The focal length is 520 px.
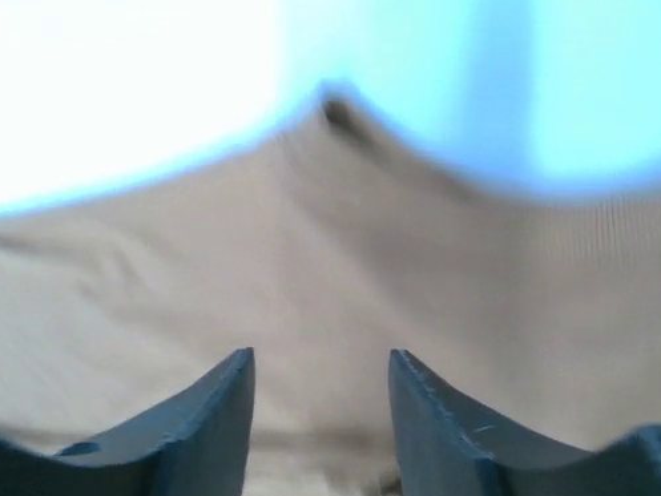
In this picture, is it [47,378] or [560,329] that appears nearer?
[560,329]

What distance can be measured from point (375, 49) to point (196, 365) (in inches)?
7.62

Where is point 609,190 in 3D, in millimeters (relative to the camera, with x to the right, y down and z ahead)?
(107, -22, 198)

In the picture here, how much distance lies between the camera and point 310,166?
0.801 feet

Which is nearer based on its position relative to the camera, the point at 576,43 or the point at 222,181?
the point at 576,43

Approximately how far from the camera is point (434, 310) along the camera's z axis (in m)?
0.23

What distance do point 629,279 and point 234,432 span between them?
167 mm

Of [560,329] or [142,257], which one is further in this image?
[142,257]

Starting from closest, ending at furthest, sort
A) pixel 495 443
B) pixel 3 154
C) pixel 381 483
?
pixel 495 443
pixel 381 483
pixel 3 154

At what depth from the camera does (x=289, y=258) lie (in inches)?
10.18

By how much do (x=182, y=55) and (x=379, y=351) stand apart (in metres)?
0.18

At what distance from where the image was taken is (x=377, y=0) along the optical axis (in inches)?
8.57

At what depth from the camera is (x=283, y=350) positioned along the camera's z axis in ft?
0.88

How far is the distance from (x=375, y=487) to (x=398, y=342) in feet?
0.27

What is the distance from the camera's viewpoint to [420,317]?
237mm

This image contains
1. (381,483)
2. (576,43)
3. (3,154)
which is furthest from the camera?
(3,154)

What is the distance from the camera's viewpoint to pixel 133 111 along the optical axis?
278 millimetres

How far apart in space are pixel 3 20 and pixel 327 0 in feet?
0.68

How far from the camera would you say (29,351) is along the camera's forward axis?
1.163 feet

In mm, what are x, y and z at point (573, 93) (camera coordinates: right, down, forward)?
(92, -58, 197)

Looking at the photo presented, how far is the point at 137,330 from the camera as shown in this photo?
1.016 feet

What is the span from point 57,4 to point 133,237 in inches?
5.25

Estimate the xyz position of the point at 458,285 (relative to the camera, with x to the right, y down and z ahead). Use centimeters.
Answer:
(5.6, 1.6, 22.8)
